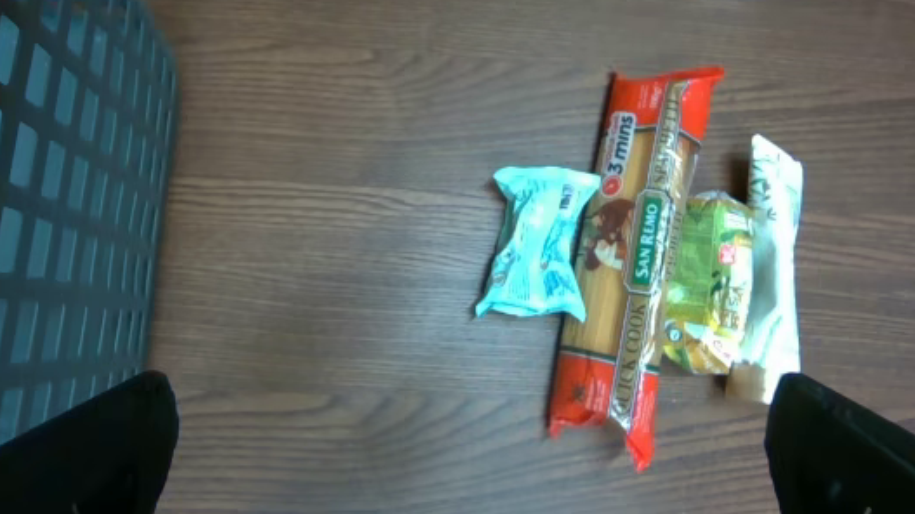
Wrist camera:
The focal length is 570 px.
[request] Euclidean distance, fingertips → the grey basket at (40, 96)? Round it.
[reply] 0.24m
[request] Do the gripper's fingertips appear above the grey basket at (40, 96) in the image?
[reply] no
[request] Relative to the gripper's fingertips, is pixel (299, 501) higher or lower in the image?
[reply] lower
